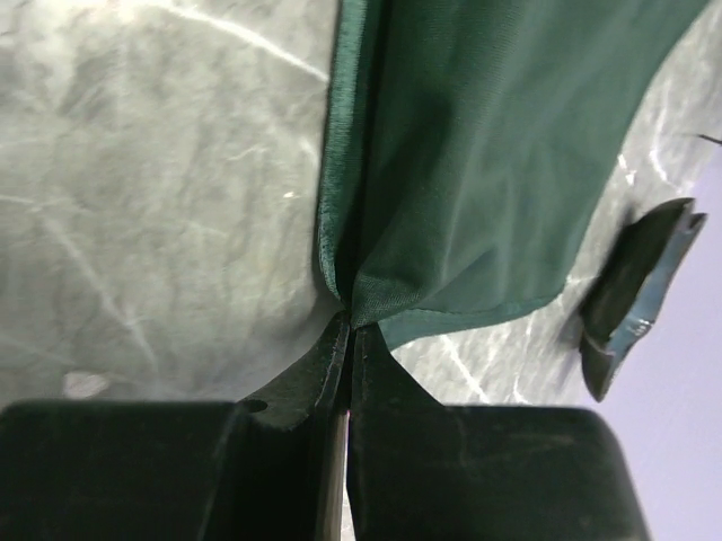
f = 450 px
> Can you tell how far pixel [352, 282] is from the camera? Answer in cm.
15.1 centimetres
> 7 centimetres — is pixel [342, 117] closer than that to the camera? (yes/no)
No
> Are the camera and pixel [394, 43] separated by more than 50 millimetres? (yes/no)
Yes
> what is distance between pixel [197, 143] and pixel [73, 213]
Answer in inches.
1.2 inches
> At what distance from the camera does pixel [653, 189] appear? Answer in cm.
41.9 centimetres
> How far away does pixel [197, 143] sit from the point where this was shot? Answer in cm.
10.0 centimetres
